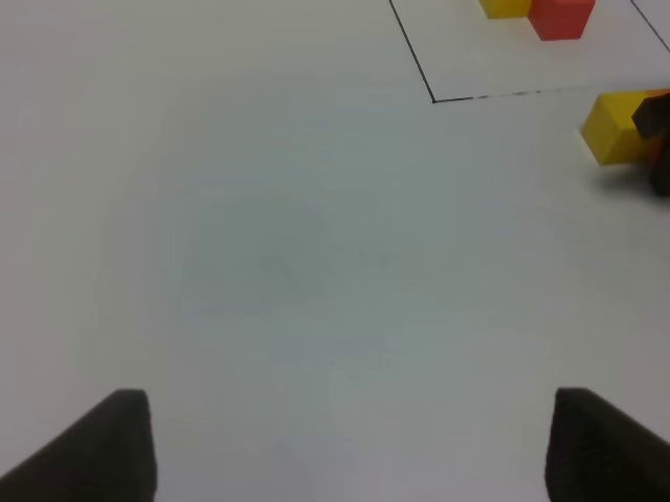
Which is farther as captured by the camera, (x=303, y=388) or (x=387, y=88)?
(x=387, y=88)

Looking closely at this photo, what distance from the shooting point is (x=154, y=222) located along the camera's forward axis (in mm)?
455

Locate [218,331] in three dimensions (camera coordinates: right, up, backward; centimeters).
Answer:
(-7.3, -5.3, -40.3)

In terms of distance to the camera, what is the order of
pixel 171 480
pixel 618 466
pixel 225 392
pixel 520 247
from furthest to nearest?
pixel 520 247
pixel 225 392
pixel 171 480
pixel 618 466

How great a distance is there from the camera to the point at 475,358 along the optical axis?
0.398 m

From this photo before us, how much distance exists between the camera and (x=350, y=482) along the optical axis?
13.76 inches

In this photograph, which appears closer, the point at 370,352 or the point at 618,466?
the point at 618,466

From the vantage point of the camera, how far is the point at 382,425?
0.370 metres

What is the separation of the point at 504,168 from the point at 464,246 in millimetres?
87

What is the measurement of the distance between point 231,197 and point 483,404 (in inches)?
9.02

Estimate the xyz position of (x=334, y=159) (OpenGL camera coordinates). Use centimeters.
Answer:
(0.1, 6.9, -50.0)

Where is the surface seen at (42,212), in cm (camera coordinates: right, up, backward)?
(-20.7, 2.5, -45.7)

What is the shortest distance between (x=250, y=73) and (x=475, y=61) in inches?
8.00

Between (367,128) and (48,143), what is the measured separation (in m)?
0.251

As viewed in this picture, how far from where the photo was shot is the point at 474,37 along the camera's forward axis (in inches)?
23.72

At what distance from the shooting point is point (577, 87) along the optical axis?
0.563 meters

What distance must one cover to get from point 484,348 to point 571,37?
13.90 inches

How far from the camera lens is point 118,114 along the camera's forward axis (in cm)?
52.2

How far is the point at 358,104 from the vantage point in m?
0.541

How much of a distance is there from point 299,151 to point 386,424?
0.757 ft

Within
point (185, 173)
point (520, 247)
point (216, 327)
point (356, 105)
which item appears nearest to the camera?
point (216, 327)

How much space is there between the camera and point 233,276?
0.429 metres

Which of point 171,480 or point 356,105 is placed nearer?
point 171,480
